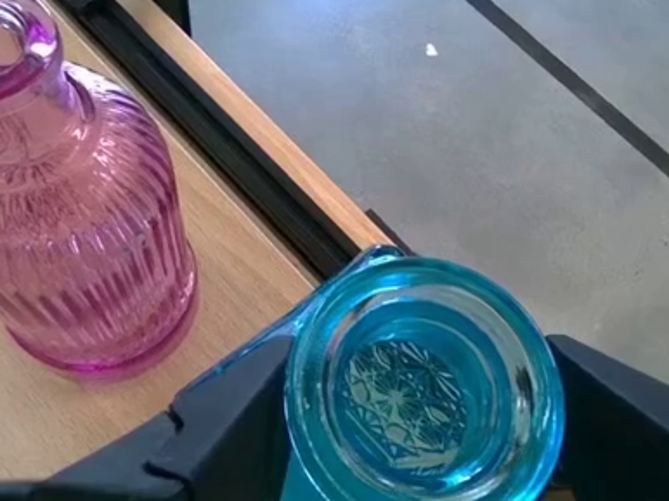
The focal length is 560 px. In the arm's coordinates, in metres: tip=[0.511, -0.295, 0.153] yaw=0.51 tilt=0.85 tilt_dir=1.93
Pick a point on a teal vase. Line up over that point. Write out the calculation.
Teal vase: pixel (420, 394)
Going straight down, the gripper lands at: (419, 361)
Error right in the image ≈ -0.004 m
Error up in the image ≈ -0.011 m
Image right, in the arm's axes = (cos(yaw), sin(yaw)) = (cos(0.51), sin(0.51)) = (0.873, 0.488)
Image up, in the arm's axes = (-sin(yaw), cos(yaw)) = (-0.488, 0.873)
Move = error right * image right + error up * image up = -0.004 * (0.873, 0.488) + (-0.011) * (-0.488, 0.873) = (0.002, -0.012) m
Goal = tip + move = (0.511, -0.295) + (0.002, -0.012) = (0.513, -0.307) m
Length of the move = sqrt(0.002^2 + (-0.012)^2) = 0.012 m
Lined up to begin with (within 0.02 m)? 0.012 < 0.02, so yes
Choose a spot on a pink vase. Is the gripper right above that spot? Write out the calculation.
Pink vase: pixel (26, 196)
Going straight down, the gripper lands at: (419, 361)
Error right in the image ≈ -0.082 m
Error up in the image ≈ 0.032 m
Image right, in the arm's axes = (cos(yaw), sin(yaw)) = (cos(0.51), sin(0.51)) = (0.873, 0.488)
Image up, in the arm's axes = (-sin(yaw), cos(yaw)) = (-0.488, 0.873)
Move = error right * image right + error up * image up = -0.082 * (0.873, 0.488) + 0.032 * (-0.488, 0.873) = (-0.087, -0.012) m
Goal = tip + move = (0.511, -0.295) + (-0.087, -0.012) = (0.424, -0.307) m
Length of the move = sqrt((-0.087)^2 + (-0.012)^2) = 0.088 m
Lined up (within 0.02 m)? 0.088 >= 0.02, so no
